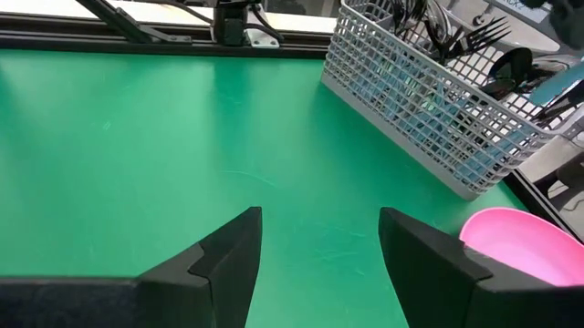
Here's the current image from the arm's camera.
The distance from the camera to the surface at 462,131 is 37.1 centimetres.
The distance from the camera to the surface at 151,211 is 29.8 centimetres.
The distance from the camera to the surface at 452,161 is 39.1 centimetres.
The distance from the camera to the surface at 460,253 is 6.9 centimetres.
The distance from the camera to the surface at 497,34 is 36.1 centimetres.
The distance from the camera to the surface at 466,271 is 6.1 centimetres.
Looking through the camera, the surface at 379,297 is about 28.8 centimetres away.
